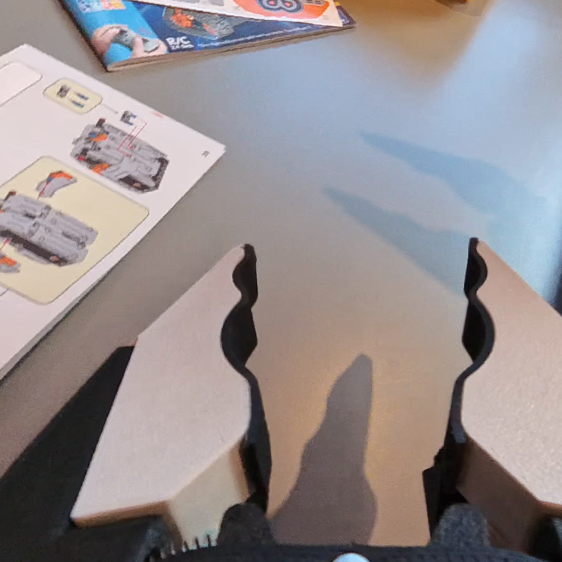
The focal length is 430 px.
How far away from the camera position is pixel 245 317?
0.365ft

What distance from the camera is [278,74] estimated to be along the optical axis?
294 millimetres

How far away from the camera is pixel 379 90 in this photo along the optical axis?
300mm

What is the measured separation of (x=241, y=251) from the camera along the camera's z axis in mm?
127

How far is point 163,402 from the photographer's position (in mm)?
83

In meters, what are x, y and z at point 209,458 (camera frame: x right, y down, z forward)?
(-0.010, 0.028, 0.071)

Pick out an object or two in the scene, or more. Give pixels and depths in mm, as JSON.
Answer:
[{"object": "bare grey table", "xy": [350, 130], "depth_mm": 277}, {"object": "open instruction booklet", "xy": [18, 213], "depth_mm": 221}]

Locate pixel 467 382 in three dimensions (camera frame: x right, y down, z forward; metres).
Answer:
(0.036, 0.019, 0.076)

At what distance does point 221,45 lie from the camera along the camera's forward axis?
296mm

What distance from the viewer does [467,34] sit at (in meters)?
0.352

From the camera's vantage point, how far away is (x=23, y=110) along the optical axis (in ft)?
0.825
